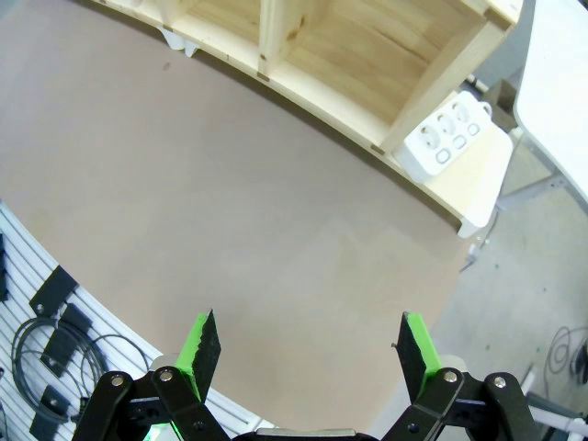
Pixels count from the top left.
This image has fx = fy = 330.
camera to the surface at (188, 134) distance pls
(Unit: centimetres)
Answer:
47.7 centimetres
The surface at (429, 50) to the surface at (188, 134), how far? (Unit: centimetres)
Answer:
39.2 centimetres
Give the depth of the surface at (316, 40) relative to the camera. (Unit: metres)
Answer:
0.453 metres
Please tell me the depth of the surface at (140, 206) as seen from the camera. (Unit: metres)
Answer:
0.450 metres
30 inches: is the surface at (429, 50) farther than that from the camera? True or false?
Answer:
False
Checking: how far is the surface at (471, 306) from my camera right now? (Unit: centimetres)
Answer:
145.6 centimetres
